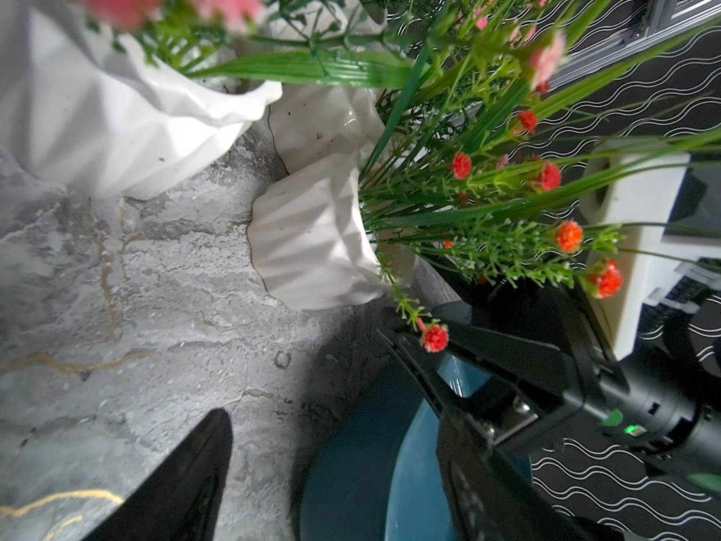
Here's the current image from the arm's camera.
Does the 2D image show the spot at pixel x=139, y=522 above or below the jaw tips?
below
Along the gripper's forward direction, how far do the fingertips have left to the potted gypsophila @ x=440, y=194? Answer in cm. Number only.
7.2
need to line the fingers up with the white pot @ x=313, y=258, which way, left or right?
left
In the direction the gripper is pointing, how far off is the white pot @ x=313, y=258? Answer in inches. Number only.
3.5
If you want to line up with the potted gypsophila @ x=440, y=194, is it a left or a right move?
right
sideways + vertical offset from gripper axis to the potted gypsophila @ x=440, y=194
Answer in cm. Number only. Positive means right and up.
4.7, 5.0
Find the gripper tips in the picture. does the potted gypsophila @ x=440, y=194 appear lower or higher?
higher
